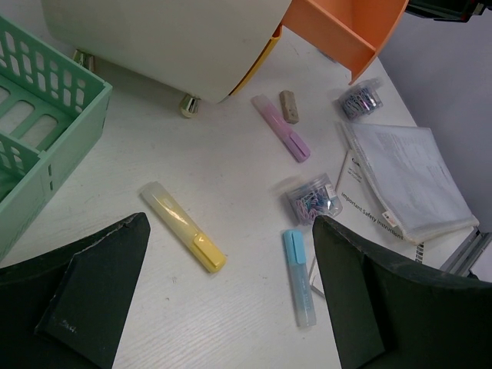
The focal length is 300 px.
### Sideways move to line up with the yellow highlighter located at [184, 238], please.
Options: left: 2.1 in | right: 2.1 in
left: 2.1 in

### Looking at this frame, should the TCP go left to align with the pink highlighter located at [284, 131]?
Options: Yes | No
No

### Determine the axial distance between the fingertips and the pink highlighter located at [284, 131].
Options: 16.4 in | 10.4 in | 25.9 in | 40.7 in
10.4 in

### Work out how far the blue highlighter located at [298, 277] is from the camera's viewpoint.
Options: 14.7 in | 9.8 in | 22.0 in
14.7 in

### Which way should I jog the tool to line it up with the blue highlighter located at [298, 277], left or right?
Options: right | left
right

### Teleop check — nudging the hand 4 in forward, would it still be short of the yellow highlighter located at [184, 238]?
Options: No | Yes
No

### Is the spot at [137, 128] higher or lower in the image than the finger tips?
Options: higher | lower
higher

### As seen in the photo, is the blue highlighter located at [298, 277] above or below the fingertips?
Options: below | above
below

